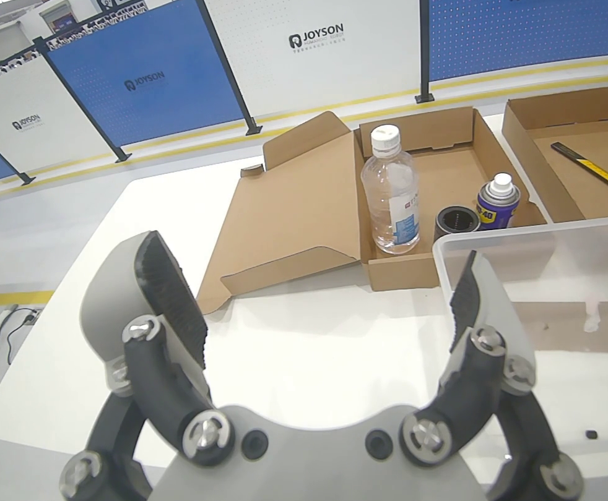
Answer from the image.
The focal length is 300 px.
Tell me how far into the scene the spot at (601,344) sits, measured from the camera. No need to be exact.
0.3 meters.
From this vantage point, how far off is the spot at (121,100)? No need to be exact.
2.6 meters.
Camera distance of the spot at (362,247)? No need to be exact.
0.4 meters.
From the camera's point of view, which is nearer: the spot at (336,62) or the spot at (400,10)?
The spot at (400,10).
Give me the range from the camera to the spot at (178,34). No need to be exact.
2.1 meters.
